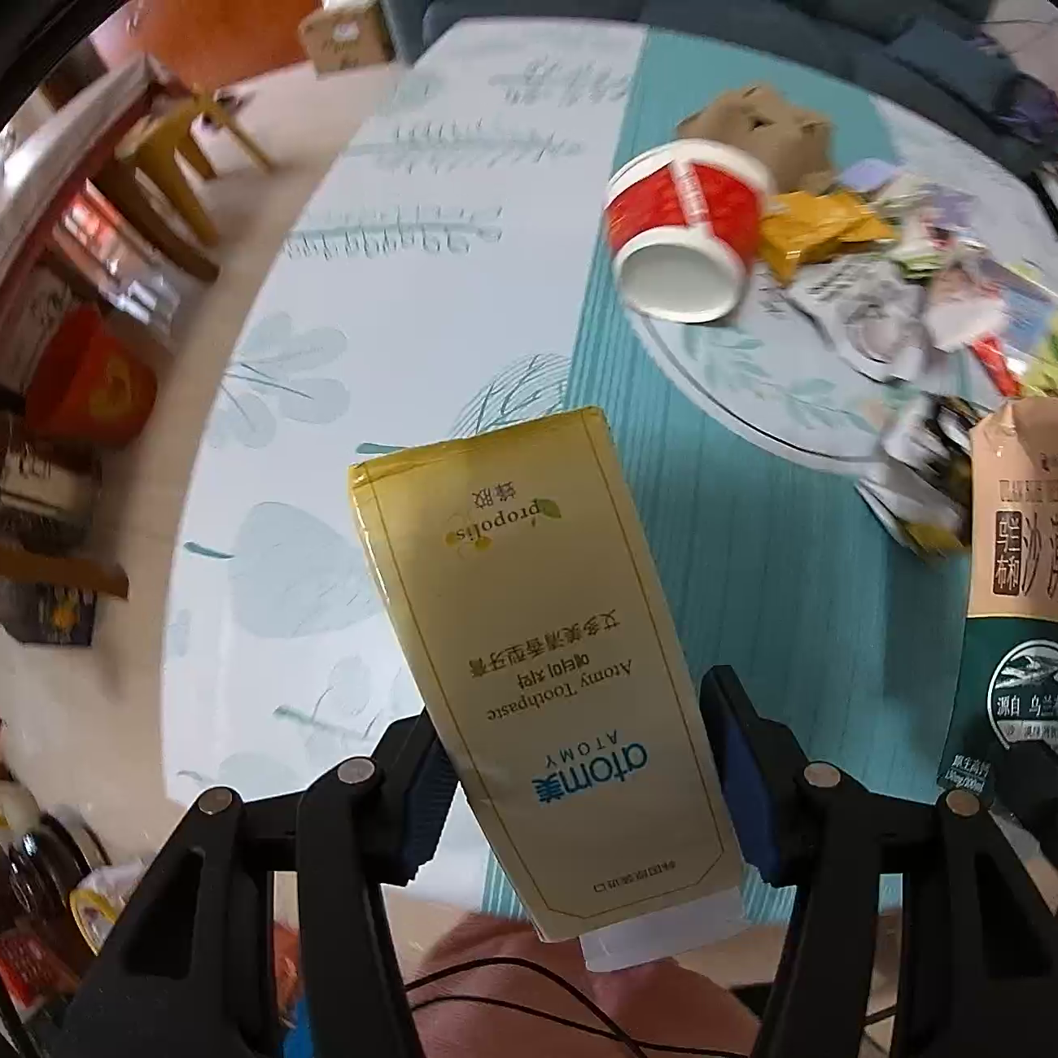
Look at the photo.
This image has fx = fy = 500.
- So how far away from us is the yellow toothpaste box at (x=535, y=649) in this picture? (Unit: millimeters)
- 89 millimeters
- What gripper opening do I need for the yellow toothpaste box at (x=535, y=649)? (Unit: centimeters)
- 4.9 centimeters
